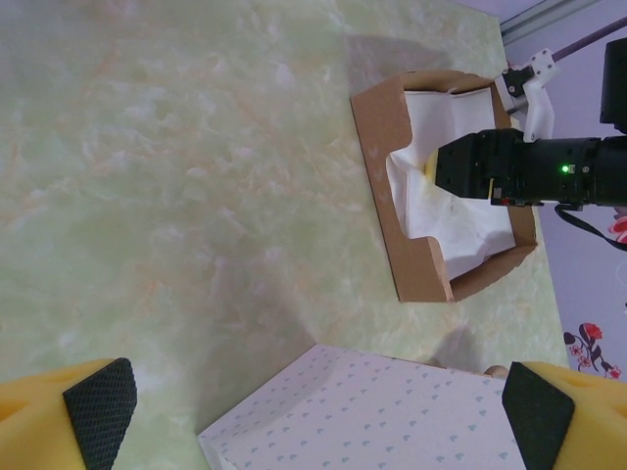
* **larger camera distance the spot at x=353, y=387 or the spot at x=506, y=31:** The spot at x=506, y=31.
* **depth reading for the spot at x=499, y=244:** 0.469 meters.
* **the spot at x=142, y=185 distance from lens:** 0.237 meters.
